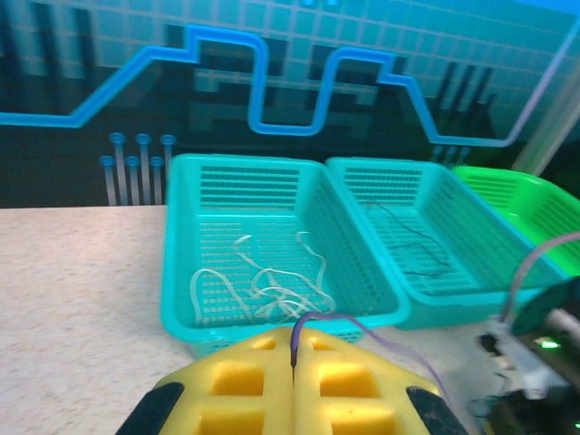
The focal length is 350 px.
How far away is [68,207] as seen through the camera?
571 mm

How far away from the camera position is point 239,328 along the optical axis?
0.322 meters

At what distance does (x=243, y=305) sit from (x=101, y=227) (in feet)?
0.877

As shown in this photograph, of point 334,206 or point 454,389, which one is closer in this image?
point 454,389

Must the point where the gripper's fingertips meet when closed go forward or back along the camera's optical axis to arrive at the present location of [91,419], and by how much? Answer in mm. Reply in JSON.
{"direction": "forward", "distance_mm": 242}

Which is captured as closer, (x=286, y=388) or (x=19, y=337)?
(x=286, y=388)

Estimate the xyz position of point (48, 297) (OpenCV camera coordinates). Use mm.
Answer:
(-299, 100, 433)

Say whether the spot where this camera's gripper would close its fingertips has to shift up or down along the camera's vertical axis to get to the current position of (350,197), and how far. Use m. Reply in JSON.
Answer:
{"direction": "up", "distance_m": 0.065}

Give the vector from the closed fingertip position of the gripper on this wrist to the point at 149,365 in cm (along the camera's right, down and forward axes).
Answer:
(-15.6, 13.0, 29.4)

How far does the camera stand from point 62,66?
46.0 centimetres

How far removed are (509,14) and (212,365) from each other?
0.760 meters

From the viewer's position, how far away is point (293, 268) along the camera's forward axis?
0.544 meters

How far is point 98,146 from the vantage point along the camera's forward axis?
534 mm

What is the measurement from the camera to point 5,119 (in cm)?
47.7

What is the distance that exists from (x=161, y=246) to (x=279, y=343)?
0.500 m

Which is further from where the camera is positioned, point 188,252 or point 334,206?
point 334,206

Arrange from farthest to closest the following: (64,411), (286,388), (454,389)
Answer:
(454,389)
(64,411)
(286,388)

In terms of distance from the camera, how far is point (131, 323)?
16.72 inches

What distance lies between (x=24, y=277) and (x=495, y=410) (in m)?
0.561

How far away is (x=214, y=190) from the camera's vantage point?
0.599 m

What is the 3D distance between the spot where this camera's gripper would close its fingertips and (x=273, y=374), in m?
0.026

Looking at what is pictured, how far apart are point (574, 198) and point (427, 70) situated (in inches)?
16.53

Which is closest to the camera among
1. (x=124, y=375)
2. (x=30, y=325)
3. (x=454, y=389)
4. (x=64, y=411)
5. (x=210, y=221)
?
(x=64, y=411)

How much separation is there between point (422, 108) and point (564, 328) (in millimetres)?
508

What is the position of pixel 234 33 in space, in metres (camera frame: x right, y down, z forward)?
(-0.079, -0.259, 0.497)

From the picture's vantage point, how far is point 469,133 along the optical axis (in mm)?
736

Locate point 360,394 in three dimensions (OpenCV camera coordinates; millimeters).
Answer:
(15, 37, 73)
